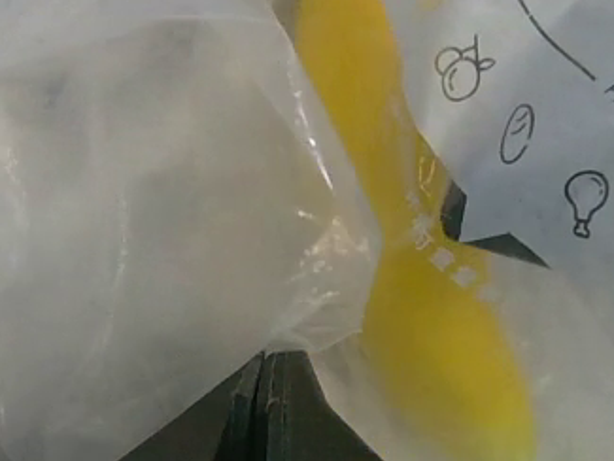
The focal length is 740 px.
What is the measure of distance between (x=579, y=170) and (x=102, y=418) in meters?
0.093

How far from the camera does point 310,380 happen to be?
0.384 ft

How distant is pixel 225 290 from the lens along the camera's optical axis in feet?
0.516

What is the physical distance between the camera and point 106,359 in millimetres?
136

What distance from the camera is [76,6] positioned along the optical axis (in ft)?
0.463

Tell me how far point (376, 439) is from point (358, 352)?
0.021 metres

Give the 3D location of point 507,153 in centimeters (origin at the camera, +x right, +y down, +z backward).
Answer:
(3.3, -1.3, -12.3)

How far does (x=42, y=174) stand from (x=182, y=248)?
32 millimetres

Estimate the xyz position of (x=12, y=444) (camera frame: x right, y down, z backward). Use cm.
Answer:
(-4.9, 3.6, -12.1)

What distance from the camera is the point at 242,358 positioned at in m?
0.158

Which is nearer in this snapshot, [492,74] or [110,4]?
[492,74]

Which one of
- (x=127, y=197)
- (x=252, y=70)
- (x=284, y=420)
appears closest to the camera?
(x=284, y=420)

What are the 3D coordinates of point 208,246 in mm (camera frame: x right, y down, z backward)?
(-21, 3, -156)

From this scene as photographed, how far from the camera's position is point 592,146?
11.5 centimetres

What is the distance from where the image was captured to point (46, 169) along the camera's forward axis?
13.3cm

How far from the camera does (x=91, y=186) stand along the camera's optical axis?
13.9 cm

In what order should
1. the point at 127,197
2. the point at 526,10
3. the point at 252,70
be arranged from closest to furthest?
the point at 526,10 < the point at 127,197 < the point at 252,70

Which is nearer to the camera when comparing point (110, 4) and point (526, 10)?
point (526, 10)

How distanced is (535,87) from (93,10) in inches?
3.28

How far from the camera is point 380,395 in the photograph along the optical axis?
0.583ft

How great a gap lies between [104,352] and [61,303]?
1.2 cm

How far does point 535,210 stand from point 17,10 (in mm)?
97

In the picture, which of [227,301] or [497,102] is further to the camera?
[227,301]
